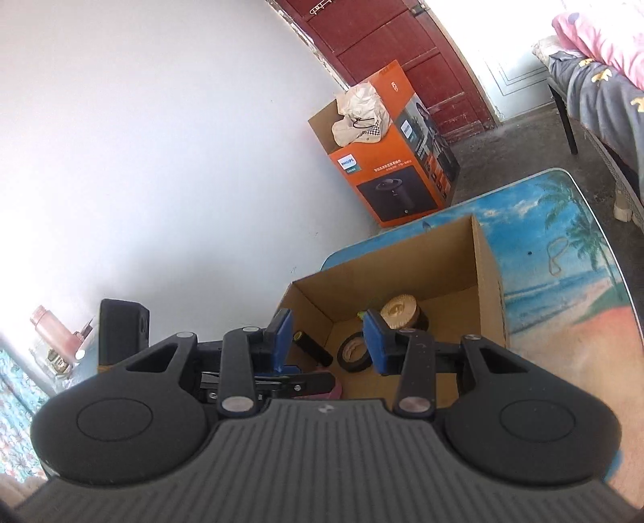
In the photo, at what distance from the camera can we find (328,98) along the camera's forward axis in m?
1.834

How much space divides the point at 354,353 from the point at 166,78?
131.9cm

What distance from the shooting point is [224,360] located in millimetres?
75

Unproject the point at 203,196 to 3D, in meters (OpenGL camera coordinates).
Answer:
(-0.479, 0.201, -1.100)

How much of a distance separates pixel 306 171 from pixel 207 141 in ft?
1.803

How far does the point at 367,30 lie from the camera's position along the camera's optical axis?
1605mm

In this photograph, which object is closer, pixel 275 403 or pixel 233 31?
pixel 275 403

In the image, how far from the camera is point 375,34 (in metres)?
1.605

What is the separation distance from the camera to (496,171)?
138.2 centimetres

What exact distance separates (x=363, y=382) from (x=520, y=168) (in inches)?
54.69

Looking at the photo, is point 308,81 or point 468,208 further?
point 308,81

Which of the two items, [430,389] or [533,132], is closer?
[430,389]

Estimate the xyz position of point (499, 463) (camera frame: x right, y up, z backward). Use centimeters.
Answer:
(3.1, -3.9, -3.7)

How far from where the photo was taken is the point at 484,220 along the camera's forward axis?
47.6cm

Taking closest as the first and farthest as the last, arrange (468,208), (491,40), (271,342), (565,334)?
1. (271,342)
2. (565,334)
3. (468,208)
4. (491,40)

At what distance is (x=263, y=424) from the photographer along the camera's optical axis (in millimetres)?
51

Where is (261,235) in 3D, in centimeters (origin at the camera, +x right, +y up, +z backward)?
(-27.5, 5.1, -125.5)

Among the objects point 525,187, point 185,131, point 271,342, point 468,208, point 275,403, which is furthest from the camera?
point 185,131

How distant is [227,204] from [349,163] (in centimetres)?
66.4

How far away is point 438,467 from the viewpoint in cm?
3.9

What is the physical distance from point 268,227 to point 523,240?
1061mm

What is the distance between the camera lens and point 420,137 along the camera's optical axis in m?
1.359

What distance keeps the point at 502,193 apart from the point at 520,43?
1.588m
